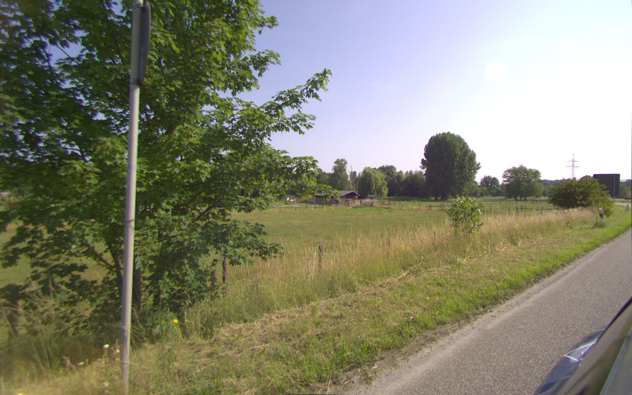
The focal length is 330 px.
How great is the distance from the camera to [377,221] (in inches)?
1528

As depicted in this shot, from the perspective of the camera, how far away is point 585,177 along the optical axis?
3004cm

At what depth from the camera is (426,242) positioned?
25.5 feet

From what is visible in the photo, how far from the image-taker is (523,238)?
1146 cm

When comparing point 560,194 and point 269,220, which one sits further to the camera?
point 269,220

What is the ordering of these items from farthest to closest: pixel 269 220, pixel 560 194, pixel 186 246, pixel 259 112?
pixel 269 220 > pixel 560 194 > pixel 186 246 > pixel 259 112

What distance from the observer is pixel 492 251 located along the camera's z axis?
31.1 ft

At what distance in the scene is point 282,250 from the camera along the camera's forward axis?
18810mm

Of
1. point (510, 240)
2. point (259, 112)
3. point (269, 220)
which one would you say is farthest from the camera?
point (269, 220)

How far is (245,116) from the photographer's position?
463 centimetres

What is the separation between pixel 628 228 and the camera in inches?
591

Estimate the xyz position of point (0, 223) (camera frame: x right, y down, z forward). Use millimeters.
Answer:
(-4452, 416, 4672)

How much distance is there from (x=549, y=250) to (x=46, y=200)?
11.0 metres

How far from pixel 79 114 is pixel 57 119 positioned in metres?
0.74

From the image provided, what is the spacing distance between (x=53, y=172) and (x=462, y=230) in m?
9.02

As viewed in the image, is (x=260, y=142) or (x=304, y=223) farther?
(x=304, y=223)

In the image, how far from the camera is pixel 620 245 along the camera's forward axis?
10324mm

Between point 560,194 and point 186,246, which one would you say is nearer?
point 186,246

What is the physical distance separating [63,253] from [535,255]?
378 inches

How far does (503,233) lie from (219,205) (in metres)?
9.85

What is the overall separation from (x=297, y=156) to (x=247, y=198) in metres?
2.47

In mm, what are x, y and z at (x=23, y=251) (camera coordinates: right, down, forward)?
(-4236, 818, 4806)

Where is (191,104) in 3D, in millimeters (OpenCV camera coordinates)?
(-1685, -1197, 4569)
